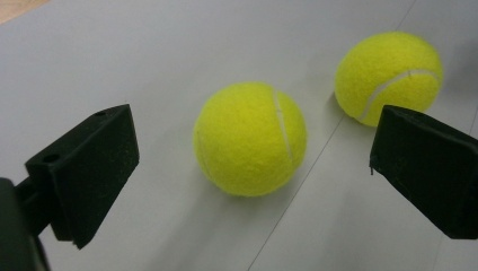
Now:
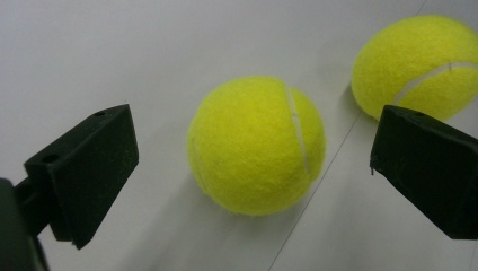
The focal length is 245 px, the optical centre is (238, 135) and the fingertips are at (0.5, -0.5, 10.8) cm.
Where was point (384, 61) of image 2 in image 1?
[358, 69]
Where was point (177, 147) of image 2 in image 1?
[184, 144]
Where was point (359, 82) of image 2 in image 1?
[339, 88]
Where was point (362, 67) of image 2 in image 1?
[341, 74]
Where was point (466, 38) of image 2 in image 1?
[422, 50]
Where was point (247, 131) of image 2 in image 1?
[240, 123]
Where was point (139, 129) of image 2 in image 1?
[151, 129]
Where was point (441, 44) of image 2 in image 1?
[401, 55]
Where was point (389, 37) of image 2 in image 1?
[361, 50]
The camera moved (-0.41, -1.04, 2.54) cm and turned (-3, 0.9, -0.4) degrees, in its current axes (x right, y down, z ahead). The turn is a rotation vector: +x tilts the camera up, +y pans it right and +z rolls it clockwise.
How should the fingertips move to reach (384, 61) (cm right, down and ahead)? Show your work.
In image 1: (358, 69)
Lens distortion: small
Without the rotation = (358, 69) rotated by (3, -0.9, 0.4) degrees = (356, 56)
Parallax in x = 356 - 384 = -28 px
Pixels from centre = 356 - 238 = 118 px
Depth = (focal length * move right - pixels from centre * move ahead) / parallax = (245 * (-0.41) - 118 * 2.54) / (-28) = (-100.45 - 299.72) / (-28) = -400.17 / (-28) = 14.3 cm
Right of the camera = (x - centre x) * depth / focal length = (384 - 238) * 14.3 / 245 = 8.5 cm
Down from the camera = (y - centre y) * depth / focal length = (61 - 135) * 14.3 / 245 = -4.3 cm
From the fingertips = (right, down, depth) - fingertips = (8.5, -4.3, 14.3) - (0.5, -0.5, 10.8) = (8.0, -3.8, 3.5) cm
Between the fingers? no
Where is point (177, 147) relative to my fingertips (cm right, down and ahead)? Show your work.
In image 1: (184, 144)
Lens distortion: small
Without the rotation = (184, 144) rotated by (3, -0.9, 0.4) degrees = (180, 131)
Parallax in y = 131 - 147 = -16 px
Pixels from centre = 131 - 135 = -4 px
Depth = (focal length * move down - pixels from centre * move ahead) / parallax = (245 * (-1.04) - (-4) * 2.54) / (-16) = (-254.8 - (-10.16)) / (-16) = -244.64 / (-16) = 15.3 cm
Right of the camera = (x - centre x) * depth / focal length = (177 - 238) * 15.3 / 245 = -3.8 cm
Down from the camera = (y - centre y) * depth / focal length = (147 - 135) * 15.3 / 245 = 0.7 cm
From the fingertips = (right, down, depth) - fingertips = (-3.8, 0.7, 15.3) - (0.5, -0.5, 10.8) = (-4.3, 1.2, 4.5) cm
Between the fingers? no
